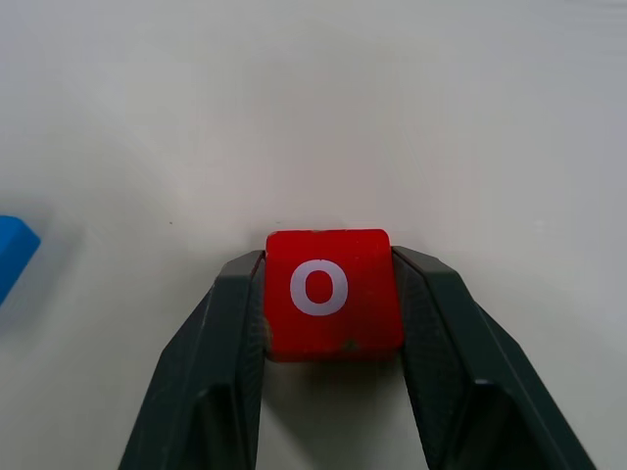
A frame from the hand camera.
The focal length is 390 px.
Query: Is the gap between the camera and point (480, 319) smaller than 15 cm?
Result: Yes.
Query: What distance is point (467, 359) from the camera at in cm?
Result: Looks like 6.0 cm.
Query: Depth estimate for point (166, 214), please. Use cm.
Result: Roughly 11.6 cm from the viewpoint.
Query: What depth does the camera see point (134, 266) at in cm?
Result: 10.6 cm, roughly.
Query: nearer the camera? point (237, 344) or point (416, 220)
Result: That would be point (237, 344).
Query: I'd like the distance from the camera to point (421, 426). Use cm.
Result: It's roughly 7.5 cm from the lens.
